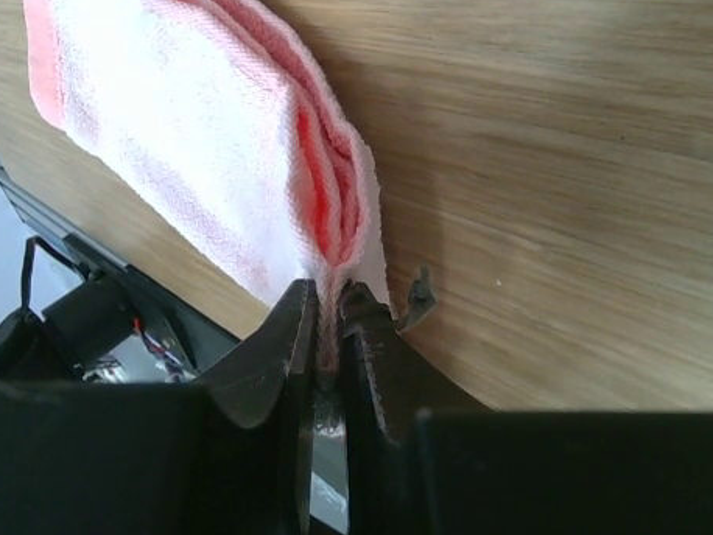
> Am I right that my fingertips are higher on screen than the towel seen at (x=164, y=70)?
No
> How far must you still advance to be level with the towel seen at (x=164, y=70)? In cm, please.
8.8 centimeters
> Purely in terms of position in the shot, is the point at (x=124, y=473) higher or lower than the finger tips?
Lower
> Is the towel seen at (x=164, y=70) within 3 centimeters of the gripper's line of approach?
No
